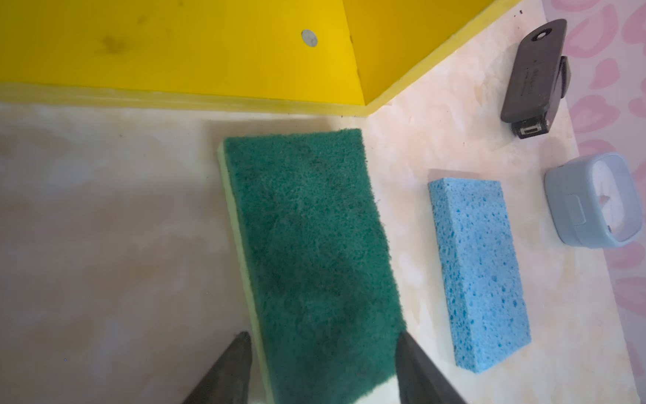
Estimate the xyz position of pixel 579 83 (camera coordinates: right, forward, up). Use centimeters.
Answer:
(40.7, 39.6, 17.5)

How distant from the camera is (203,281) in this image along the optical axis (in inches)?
4.10

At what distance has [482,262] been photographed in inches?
6.95

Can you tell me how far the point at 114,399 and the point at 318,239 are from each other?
0.291 feet

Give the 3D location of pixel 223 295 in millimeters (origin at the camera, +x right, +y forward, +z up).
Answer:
(-43, 107, -38)

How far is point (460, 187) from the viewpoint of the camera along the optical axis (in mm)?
179

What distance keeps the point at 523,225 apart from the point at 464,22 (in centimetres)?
21.9

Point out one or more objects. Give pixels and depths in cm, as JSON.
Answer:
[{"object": "light-blue clock", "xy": [595, 201], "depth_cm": 24.5}, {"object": "dark green sponge", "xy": [310, 251], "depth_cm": 10.8}, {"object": "black stapler", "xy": [533, 73], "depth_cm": 26.3}]

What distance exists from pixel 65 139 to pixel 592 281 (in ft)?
1.601

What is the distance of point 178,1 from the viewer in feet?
0.349

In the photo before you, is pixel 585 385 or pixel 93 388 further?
pixel 585 385

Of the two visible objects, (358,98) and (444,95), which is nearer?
(358,98)

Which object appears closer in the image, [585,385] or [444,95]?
[444,95]

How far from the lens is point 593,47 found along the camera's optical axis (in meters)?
0.381

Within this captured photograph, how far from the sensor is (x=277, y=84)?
4.84 inches

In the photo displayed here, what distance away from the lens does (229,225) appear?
113 millimetres

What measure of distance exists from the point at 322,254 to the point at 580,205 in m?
0.299

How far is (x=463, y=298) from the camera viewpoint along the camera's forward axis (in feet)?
0.534
